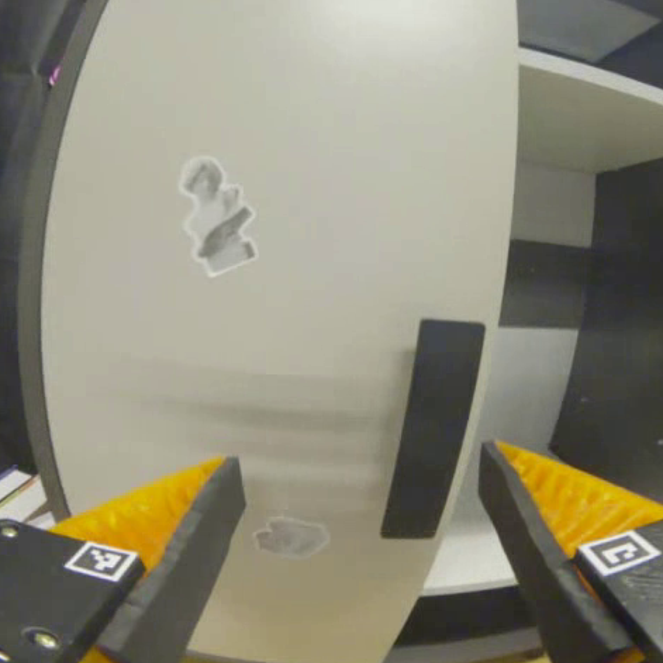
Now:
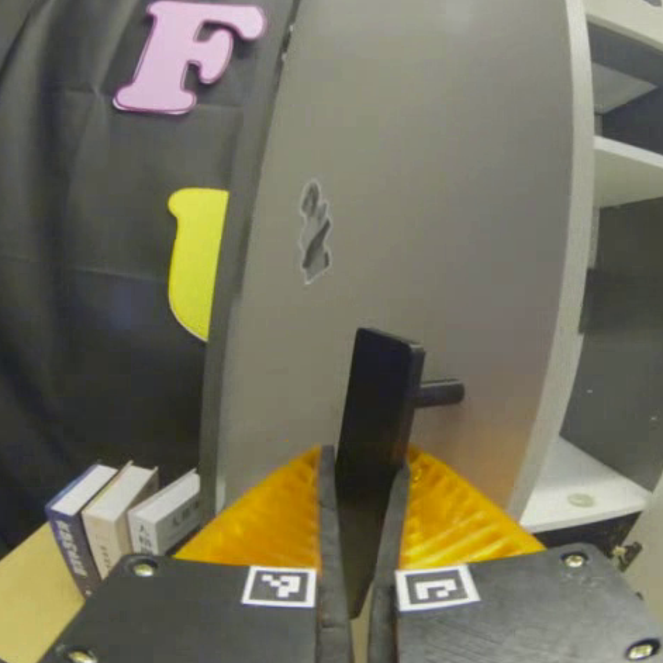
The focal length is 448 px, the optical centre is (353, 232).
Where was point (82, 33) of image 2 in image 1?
[25, 14]
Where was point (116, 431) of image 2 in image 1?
hidden
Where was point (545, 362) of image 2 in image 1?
moved
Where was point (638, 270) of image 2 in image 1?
[644, 249]
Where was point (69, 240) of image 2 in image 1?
[5, 228]
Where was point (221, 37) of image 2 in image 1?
hidden
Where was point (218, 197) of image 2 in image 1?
hidden
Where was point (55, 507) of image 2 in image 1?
out of view
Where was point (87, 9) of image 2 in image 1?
out of view
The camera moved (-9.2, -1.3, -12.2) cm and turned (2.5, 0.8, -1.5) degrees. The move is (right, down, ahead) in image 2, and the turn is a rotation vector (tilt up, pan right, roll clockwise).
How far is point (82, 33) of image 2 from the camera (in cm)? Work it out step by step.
In image 1: (25, 14)
Lens distortion: too large to triangulate
Depth by eye ~ 83.1 cm
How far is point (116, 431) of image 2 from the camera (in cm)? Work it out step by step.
In image 1: hidden, so can't triangulate
Depth by eye ~ 73.6 cm
